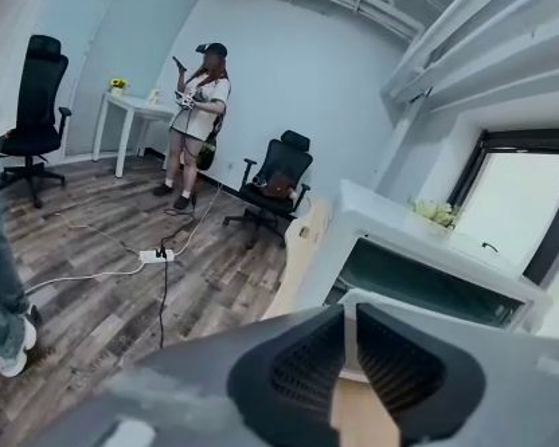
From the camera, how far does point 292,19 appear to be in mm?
1735

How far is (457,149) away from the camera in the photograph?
3.291ft

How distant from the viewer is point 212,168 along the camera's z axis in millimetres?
2546

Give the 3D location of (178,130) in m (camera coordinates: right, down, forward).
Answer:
(-0.979, -0.817, 1.785)

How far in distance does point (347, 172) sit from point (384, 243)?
217.8 cm

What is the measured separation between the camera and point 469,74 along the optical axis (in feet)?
2.386

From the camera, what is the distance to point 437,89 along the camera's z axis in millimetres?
1173

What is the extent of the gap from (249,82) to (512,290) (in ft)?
8.828

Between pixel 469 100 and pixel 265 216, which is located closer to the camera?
pixel 469 100

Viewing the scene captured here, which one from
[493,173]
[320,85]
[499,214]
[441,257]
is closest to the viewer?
[441,257]

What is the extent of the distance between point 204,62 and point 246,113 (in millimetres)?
754

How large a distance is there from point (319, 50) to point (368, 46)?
23.06 inches

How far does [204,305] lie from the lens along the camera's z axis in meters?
1.177

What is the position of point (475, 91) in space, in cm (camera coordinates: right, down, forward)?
(130.4, -92.9, 79.4)

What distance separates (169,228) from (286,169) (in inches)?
47.50

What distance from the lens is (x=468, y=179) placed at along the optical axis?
1.006 m

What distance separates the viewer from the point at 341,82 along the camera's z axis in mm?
1864

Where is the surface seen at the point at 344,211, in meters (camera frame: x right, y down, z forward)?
(0.060, -0.011, 0.183)

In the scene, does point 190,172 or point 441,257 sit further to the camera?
point 190,172

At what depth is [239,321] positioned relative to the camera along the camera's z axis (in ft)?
3.792

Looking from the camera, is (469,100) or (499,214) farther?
(469,100)

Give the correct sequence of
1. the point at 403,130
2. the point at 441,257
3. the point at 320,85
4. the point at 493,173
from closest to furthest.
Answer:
the point at 441,257
the point at 493,173
the point at 403,130
the point at 320,85

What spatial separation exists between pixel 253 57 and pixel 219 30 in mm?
628
